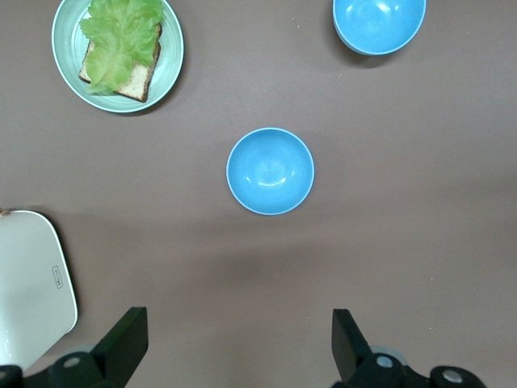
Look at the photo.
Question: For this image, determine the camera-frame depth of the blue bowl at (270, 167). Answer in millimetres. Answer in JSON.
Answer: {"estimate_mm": 524}

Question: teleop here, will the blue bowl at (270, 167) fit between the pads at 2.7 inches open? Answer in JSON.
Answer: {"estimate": false}

